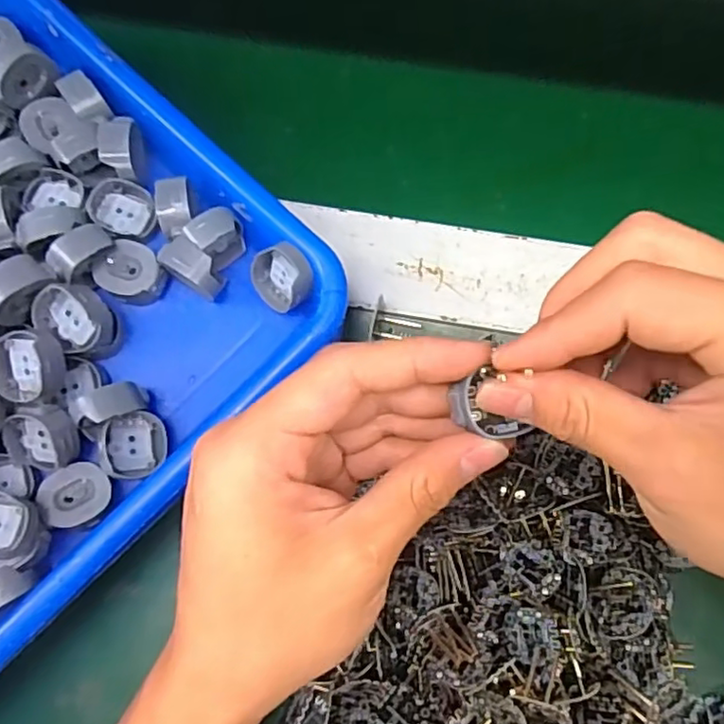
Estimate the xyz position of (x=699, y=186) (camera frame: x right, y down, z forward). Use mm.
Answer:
(188, -96, 347)

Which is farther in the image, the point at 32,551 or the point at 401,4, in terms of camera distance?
the point at 401,4

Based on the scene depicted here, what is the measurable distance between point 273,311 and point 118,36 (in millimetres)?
203

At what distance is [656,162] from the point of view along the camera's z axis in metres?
0.346

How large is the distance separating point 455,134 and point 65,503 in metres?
0.258

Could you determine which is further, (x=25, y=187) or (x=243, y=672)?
(x=25, y=187)

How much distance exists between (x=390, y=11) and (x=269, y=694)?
1.023 m

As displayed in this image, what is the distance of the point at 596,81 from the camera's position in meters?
1.015

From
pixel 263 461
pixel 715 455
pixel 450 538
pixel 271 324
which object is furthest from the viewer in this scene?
pixel 271 324

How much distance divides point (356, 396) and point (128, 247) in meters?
0.162

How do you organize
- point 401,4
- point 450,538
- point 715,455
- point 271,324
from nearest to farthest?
point 715,455
point 450,538
point 271,324
point 401,4

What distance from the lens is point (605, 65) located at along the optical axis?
100.3cm

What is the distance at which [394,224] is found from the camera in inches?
12.99

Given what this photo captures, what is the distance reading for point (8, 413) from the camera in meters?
0.276

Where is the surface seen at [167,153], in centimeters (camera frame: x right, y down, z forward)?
(-9.0, -9.6, 31.7)

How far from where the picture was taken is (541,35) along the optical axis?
100.4cm

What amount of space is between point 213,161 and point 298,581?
0.194 metres

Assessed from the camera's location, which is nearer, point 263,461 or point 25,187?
point 263,461

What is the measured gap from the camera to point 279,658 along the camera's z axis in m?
0.183

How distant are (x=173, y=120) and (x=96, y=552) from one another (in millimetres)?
186

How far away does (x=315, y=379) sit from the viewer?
184mm

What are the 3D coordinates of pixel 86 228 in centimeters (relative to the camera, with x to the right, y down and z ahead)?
(-11.8, -5.7, 29.5)

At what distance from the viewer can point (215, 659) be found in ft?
0.605
